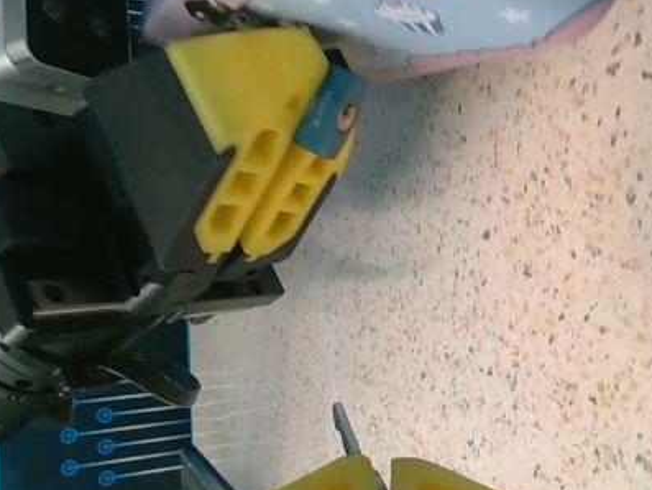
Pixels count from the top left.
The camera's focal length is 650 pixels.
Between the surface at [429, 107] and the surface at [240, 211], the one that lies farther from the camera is the surface at [429, 107].
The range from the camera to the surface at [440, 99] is 24 cm.
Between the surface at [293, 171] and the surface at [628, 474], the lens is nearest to the surface at [628, 474].
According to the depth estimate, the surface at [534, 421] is 19 cm from the camera.
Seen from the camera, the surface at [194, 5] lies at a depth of 18 cm.
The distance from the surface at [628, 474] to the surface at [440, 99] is 15 cm.
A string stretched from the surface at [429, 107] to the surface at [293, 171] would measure 9 cm.
